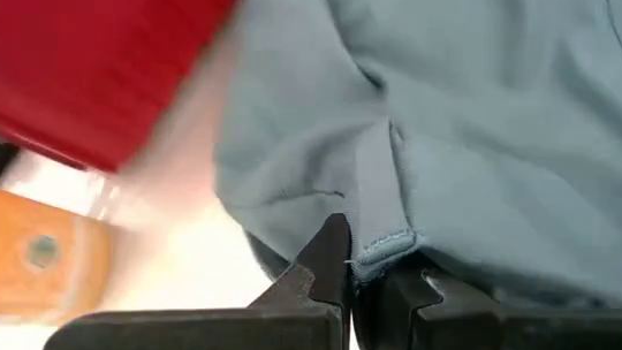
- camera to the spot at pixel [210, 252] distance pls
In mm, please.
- 247 millimeters.
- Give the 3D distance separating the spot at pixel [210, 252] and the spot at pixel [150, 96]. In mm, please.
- 132 millimeters.
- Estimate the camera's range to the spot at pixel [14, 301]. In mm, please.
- 211 millimeters.
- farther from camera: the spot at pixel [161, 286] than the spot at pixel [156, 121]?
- No.
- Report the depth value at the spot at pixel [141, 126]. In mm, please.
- 293 millimeters.
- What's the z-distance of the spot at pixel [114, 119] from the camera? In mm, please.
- 271 millimeters.
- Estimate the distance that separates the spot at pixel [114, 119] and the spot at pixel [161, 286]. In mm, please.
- 124 millimeters.
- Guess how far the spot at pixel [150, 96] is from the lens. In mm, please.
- 287 millimeters.
